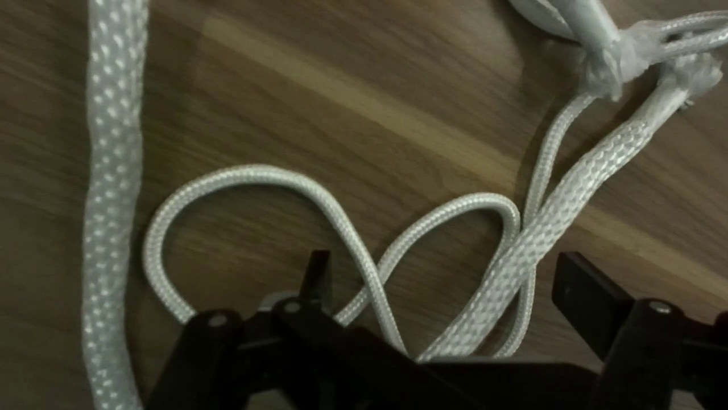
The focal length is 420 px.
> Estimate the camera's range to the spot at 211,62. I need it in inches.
I'd say 5 in.
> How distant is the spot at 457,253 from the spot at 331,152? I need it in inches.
The distance is about 3 in.
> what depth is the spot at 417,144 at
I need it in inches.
6 in, roughly.
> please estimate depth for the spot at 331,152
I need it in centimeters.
The spot at 331,152 sits about 16 cm away.
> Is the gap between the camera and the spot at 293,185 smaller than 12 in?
yes
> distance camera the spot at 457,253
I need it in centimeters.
18 cm or so.
